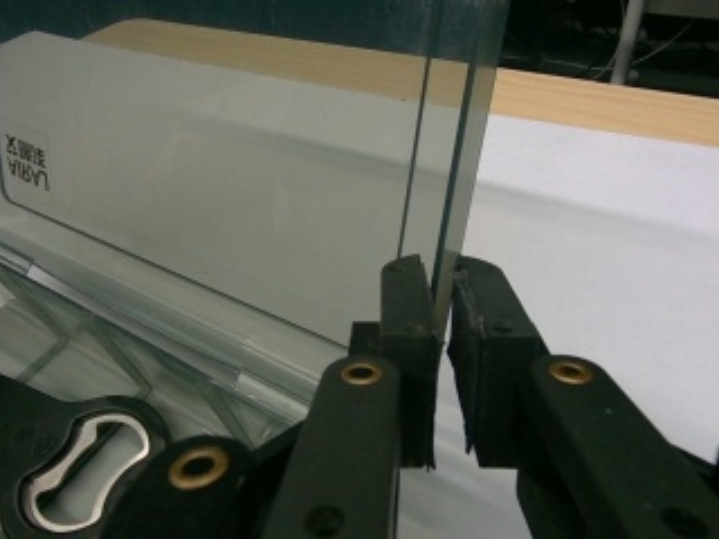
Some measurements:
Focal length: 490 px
The Euclidean distance from the lid at column 221, row 178 to point column 203, row 201 measures 0.011 m.
Point column 66, row 68 and point column 7, row 349 sit about 0.114 m from each other.
Of point column 138, row 396 and the lid at column 221, row 178, the camera is closer to the lid at column 221, row 178.
Weighing point column 66, row 68 against point column 7, row 349 for camera distance, the nearer is point column 66, row 68.
Relative to the camera, point column 1, row 432 sits at a depth of 0.161 m.
Between point column 203, row 201 and point column 502, row 149, the one closer to the camera is point column 203, row 201.
The estimated distance from point column 138, row 396 to point column 88, row 183 is 0.074 m.
Looking through the camera, point column 88, row 183 is about 0.166 m away.
